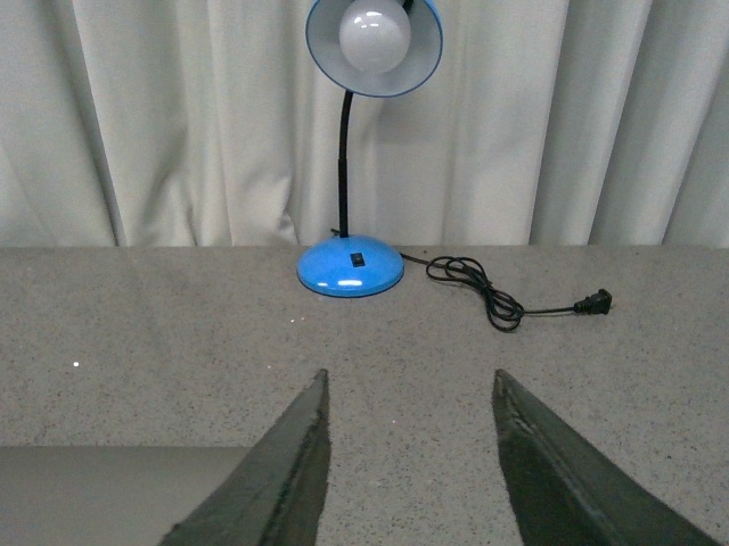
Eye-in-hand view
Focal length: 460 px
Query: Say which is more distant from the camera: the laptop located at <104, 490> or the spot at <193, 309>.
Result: It would be the spot at <193, 309>.
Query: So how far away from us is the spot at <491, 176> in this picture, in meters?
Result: Close to 0.624 meters.
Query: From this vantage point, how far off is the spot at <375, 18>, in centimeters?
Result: About 34.8 centimeters from the camera.
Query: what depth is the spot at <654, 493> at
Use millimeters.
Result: Approximately 325 millimeters.
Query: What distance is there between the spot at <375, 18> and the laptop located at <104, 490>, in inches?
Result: About 16.1 inches.
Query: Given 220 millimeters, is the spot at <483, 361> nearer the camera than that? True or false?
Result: False.
